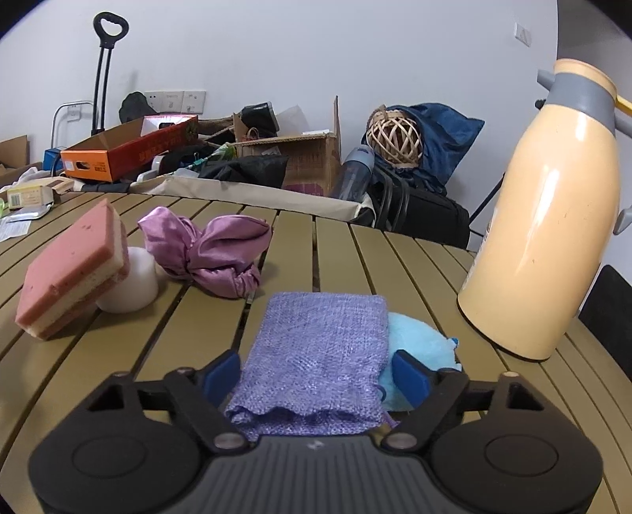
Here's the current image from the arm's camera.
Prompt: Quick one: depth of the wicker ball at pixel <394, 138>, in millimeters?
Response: 798 millimeters.

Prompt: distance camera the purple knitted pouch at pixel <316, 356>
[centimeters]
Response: 16.0 centimeters.

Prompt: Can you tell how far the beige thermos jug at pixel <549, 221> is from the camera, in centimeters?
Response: 19.5 centimeters.

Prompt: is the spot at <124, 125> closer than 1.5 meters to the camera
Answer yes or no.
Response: Yes.

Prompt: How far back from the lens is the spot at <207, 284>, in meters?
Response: 0.232 meters.

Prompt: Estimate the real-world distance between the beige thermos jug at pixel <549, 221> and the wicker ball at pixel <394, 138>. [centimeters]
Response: 72.0 centimeters.

